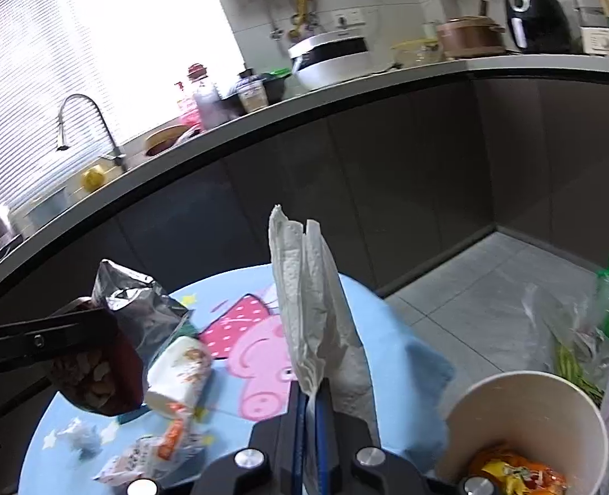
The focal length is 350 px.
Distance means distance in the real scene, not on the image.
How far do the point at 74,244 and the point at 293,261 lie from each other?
0.958 meters

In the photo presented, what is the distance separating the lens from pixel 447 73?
3.721ft

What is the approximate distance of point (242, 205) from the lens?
1.004 m

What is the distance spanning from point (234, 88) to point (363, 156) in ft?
1.899

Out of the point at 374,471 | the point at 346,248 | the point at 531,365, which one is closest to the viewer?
the point at 374,471

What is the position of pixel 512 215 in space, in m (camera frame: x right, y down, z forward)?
(0.903, -0.174, 1.324)

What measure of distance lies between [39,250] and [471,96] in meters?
1.610

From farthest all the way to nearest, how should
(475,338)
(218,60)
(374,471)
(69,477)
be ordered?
1. (218,60)
2. (475,338)
3. (69,477)
4. (374,471)

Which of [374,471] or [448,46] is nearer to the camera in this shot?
[374,471]

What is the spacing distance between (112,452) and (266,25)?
166.8 centimetres

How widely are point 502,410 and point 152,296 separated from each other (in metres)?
0.418

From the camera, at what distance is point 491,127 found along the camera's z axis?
1217mm

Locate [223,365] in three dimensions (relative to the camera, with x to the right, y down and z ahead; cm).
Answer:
(-9.6, 13.5, 38.1)

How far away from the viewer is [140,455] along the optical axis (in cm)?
25.5

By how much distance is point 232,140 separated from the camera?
0.944 m

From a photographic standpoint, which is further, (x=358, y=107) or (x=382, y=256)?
(x=382, y=256)

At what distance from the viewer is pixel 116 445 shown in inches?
12.17

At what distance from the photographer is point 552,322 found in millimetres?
736

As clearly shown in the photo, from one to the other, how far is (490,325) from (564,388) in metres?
0.782

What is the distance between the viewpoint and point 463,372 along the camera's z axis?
882 mm

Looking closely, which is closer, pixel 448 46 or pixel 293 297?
pixel 293 297

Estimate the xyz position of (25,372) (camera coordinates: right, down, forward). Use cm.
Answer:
(-96.0, 37.3, 83.6)

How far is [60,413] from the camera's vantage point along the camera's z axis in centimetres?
39.4
